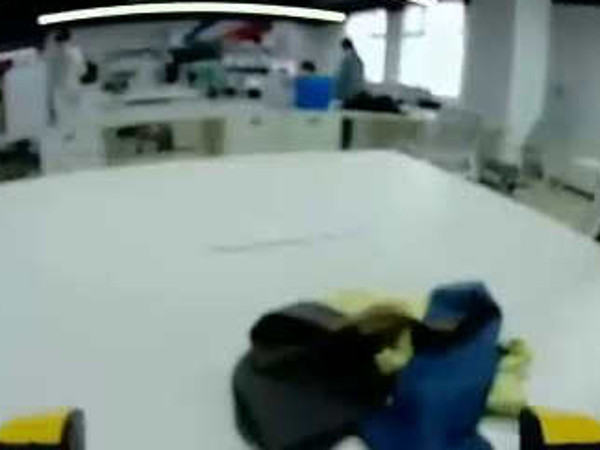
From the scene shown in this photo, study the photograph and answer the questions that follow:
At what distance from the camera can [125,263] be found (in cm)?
51.4

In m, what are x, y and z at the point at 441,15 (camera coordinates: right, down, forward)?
(2.047, -3.075, 4.905)

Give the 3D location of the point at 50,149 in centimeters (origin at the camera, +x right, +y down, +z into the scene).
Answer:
(-142.4, -45.6, 190.9)

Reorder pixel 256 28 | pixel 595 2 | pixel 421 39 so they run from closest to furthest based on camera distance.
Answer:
pixel 595 2 → pixel 421 39 → pixel 256 28

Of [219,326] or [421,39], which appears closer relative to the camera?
[219,326]

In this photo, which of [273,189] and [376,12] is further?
[376,12]

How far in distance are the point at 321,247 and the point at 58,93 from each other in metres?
2.104

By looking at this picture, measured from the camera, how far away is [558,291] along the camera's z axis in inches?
18.91

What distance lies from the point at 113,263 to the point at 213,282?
6.31 inches

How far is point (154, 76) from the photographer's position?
5.650m

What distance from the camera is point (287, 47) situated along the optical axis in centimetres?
601.5

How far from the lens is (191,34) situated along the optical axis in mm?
5815

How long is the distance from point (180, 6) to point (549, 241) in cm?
651.1

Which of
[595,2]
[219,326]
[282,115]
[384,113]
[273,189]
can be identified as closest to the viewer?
[219,326]

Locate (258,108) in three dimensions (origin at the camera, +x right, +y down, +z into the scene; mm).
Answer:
(-281, -795, 2594)

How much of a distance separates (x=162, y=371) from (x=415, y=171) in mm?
952

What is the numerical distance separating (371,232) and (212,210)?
296mm

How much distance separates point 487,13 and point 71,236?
4819mm

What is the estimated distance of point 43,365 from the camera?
1.010 feet

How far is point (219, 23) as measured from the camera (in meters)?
5.735

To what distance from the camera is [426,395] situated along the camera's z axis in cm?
27.5

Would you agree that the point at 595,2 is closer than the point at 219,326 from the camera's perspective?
No

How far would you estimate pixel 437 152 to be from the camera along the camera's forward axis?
2.562 m
